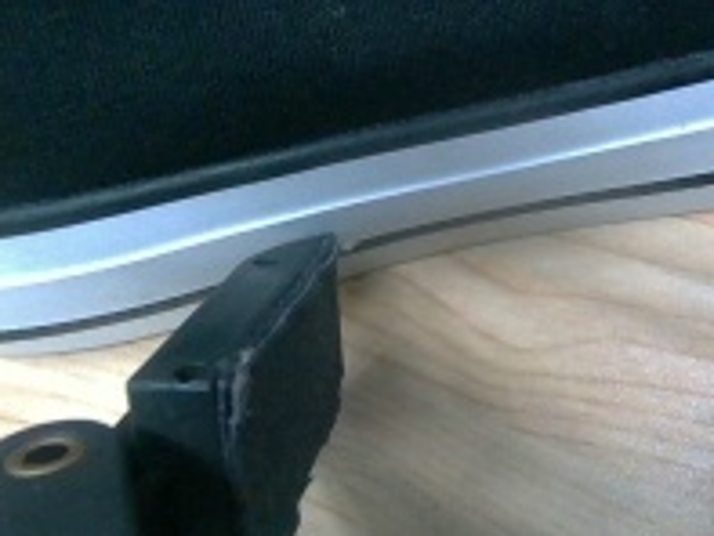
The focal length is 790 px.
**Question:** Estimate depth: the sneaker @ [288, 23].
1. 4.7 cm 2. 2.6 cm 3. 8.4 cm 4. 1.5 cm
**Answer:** 3.

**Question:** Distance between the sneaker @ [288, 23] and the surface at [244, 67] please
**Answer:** 0.6 cm

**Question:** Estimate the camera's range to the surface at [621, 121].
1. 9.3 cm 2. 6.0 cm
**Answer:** 1.

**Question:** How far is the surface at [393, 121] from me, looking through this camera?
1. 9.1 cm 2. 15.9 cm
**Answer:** 1.

